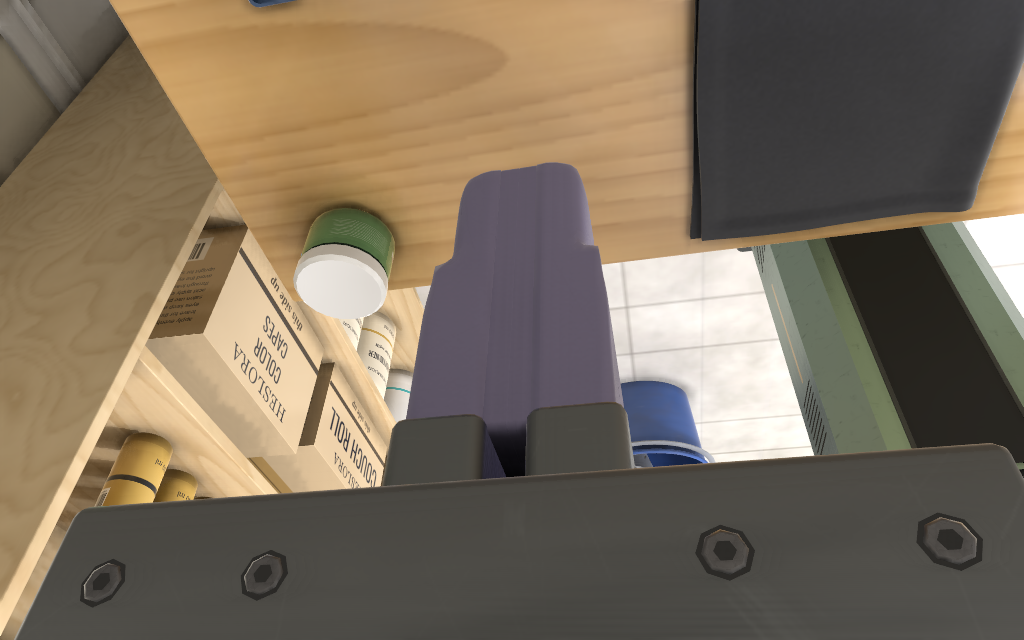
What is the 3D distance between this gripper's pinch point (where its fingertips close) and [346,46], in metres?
0.37

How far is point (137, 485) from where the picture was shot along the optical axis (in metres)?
0.78

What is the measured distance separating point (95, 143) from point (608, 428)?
1172mm

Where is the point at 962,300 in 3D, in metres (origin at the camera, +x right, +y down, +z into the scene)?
(0.615, -0.027, 0.952)

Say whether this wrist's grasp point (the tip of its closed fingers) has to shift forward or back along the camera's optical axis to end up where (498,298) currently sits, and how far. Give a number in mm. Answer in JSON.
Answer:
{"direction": "back", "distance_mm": 34}

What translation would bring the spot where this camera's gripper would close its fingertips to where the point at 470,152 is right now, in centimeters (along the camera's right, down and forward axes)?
(-3.5, -10.7, 37.0)

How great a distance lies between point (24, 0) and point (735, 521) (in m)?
1.39

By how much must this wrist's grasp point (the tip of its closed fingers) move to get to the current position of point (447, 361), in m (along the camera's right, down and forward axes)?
(-0.013, 0.019, -0.041)

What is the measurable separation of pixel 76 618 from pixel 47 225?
101.0cm

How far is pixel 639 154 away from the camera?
0.50m

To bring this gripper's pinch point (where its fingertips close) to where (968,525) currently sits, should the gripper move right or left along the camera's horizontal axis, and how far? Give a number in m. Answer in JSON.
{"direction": "right", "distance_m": 0.033}

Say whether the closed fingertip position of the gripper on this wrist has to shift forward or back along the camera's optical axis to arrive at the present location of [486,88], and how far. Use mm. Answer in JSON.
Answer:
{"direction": "forward", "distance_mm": 333}

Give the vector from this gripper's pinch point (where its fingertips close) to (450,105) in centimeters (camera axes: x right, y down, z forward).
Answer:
(-4.7, -13.2, 34.3)

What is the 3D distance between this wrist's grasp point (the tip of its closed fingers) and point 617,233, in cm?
43.4

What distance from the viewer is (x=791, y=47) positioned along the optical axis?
16.84 inches

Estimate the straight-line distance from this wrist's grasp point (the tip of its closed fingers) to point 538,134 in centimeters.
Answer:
37.7

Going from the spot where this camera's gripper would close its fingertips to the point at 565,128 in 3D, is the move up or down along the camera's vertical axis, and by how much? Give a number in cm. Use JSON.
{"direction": "up", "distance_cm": 12.0}

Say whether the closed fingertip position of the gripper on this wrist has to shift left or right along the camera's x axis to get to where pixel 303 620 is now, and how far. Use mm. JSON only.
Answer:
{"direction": "left", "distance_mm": 24}

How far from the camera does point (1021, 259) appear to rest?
1.73 metres

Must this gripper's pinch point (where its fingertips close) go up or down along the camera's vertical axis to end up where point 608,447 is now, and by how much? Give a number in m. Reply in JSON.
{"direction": "down", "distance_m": 0.027}
